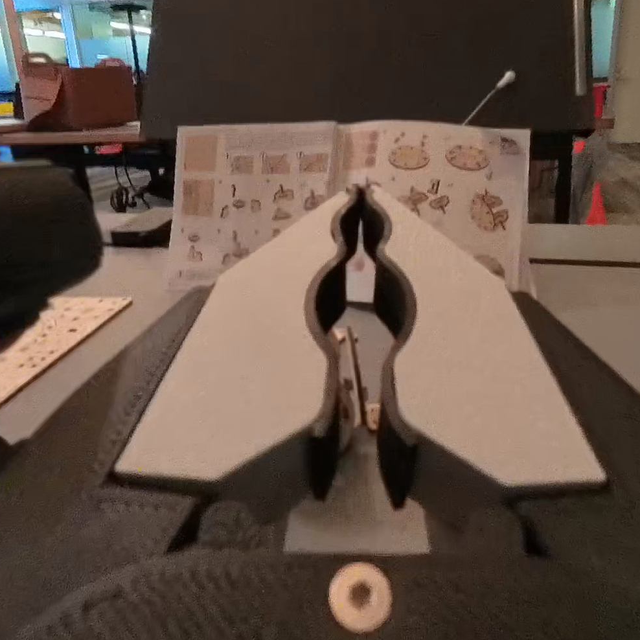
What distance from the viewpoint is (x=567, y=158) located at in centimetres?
184.0

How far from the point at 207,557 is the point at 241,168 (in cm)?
48.8

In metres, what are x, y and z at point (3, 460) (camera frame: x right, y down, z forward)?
(-0.082, 0.033, 0.153)

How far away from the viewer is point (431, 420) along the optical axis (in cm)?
7.4

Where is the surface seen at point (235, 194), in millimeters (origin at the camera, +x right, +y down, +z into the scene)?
(-82, -132, 512)

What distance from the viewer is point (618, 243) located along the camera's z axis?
1.909ft

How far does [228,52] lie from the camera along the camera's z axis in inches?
20.45

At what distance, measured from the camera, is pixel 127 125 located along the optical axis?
2.460 meters

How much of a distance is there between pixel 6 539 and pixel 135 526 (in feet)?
0.045

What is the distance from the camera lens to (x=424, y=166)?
443 mm

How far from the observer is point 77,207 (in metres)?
0.096

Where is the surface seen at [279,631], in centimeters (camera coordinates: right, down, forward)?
(-0.3, 2.7, 5.3)

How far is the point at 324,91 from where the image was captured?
495 millimetres

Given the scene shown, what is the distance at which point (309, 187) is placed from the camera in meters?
0.484
